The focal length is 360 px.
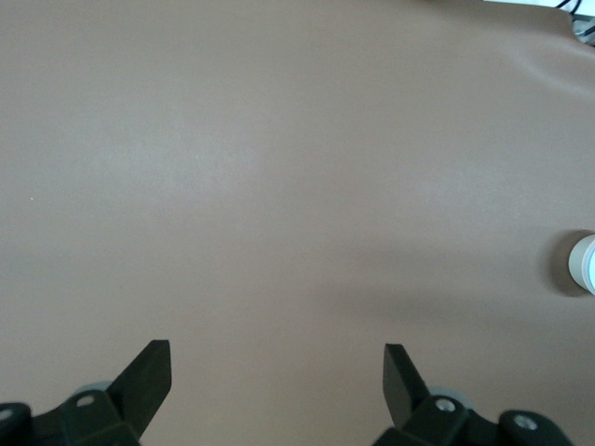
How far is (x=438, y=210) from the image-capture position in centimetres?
61.7

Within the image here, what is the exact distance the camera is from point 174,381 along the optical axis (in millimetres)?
627

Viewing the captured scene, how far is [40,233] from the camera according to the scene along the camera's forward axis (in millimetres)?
609

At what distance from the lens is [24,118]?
598 mm

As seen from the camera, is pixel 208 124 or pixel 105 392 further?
pixel 208 124

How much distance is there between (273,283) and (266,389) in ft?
0.62

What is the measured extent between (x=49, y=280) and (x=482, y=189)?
2.479ft

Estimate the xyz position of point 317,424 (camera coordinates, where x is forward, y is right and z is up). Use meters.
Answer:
(0.633, 0.036, -0.356)

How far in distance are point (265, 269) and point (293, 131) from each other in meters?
0.24

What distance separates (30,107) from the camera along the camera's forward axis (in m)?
0.60

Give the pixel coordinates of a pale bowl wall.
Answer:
(585, 263)

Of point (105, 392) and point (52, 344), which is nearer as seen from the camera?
point (105, 392)

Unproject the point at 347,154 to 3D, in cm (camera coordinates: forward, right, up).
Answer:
(61.0, 8.4, 11.4)

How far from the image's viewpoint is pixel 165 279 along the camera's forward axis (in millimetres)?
616

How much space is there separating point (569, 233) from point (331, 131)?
45.1 cm

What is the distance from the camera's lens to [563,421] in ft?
2.09

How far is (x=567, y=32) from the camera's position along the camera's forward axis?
601 mm

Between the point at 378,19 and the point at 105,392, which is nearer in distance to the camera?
the point at 105,392
